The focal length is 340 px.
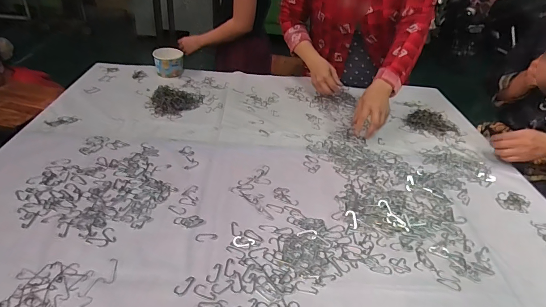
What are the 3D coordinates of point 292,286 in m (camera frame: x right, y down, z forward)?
(0.030, 0.206, 0.523)

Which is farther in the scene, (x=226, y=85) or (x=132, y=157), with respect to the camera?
(x=226, y=85)

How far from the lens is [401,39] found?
92.5 centimetres

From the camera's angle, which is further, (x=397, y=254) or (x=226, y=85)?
(x=226, y=85)

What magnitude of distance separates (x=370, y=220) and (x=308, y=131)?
1.106ft

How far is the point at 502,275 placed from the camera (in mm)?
579

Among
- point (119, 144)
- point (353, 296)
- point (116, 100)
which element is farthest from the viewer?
point (116, 100)

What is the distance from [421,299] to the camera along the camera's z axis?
0.531 meters

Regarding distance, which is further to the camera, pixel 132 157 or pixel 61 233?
pixel 132 157

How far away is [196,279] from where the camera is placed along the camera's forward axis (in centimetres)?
51.7

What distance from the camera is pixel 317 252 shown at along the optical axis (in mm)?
578

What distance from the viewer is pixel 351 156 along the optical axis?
82.5 cm

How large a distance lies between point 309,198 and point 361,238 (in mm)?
130

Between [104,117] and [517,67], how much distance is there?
3.837 ft

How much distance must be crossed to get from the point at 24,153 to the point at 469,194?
0.965 metres

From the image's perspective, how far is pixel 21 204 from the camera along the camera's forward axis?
0.602 metres

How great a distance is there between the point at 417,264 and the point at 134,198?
0.531 m

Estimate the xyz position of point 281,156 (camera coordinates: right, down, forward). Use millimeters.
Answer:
(21, 7, 808)

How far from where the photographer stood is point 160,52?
1.092m

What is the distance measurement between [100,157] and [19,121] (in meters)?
0.571

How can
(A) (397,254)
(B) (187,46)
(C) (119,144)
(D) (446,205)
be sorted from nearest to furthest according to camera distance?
1. (A) (397,254)
2. (D) (446,205)
3. (C) (119,144)
4. (B) (187,46)

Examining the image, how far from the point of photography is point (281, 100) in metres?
1.056

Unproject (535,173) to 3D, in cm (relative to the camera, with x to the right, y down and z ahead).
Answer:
(73.2, 5.6, 94.0)
